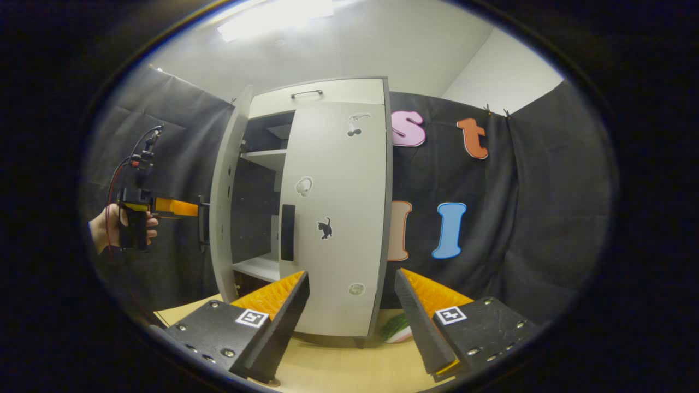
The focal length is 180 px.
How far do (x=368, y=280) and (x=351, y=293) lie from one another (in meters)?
0.067

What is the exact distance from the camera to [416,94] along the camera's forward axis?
808 millimetres

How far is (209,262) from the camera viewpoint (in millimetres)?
905

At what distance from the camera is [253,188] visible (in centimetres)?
64.5

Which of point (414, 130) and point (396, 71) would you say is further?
point (396, 71)

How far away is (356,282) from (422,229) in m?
0.511

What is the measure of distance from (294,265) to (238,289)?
0.362 meters

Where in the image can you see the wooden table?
(328, 371)

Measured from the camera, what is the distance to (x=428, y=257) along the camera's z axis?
785mm

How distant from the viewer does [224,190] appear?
1.567ft

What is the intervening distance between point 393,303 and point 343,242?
2.259ft

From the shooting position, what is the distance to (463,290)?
732mm

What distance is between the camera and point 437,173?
0.783 metres

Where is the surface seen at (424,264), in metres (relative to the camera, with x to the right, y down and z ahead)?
(0.377, 0.369, 0.787)

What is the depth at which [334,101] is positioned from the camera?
1.622 feet

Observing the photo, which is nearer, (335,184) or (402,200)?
(335,184)

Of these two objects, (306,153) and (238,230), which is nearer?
(306,153)

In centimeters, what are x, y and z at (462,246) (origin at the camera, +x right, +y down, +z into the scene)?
(58.8, 27.4, 75.3)
